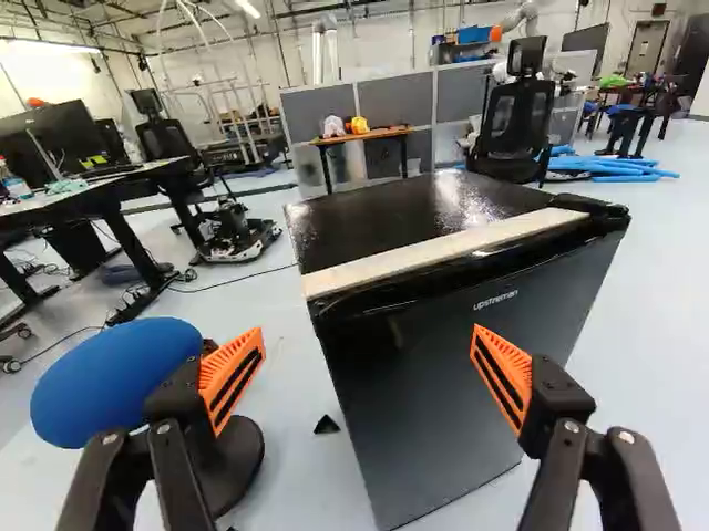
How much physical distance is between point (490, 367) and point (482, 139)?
203.8 cm

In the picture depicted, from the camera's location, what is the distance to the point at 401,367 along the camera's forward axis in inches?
13.94

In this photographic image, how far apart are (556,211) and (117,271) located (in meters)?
3.008

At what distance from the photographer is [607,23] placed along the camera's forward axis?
15.750ft

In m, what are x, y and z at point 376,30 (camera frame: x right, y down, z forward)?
(0.224, -5.235, 5.564)

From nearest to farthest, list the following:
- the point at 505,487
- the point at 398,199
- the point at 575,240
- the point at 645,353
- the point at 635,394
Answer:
the point at 575,240
the point at 398,199
the point at 505,487
the point at 635,394
the point at 645,353

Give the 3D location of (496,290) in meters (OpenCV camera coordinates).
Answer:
(0.169, 0.019, 0.341)

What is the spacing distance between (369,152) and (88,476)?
3317mm

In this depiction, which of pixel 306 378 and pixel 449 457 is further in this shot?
pixel 306 378

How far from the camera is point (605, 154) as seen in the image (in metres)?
3.093

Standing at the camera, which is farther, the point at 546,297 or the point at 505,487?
the point at 505,487

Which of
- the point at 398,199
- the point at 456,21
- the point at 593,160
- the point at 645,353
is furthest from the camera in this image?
the point at 456,21

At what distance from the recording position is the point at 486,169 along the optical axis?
1.893 meters

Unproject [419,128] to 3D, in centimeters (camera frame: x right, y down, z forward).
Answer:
(59.7, -163.3, 293.4)

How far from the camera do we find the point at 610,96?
4.086 metres

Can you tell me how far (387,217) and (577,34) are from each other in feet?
26.343

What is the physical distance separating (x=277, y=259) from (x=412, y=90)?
224.1 cm

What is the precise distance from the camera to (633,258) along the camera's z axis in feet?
5.131

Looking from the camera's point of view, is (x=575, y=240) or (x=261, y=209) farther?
(x=261, y=209)

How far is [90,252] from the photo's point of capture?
2401 mm

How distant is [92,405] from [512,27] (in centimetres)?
414.8

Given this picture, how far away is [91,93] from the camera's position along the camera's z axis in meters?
5.007

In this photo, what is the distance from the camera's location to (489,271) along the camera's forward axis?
0.328 m
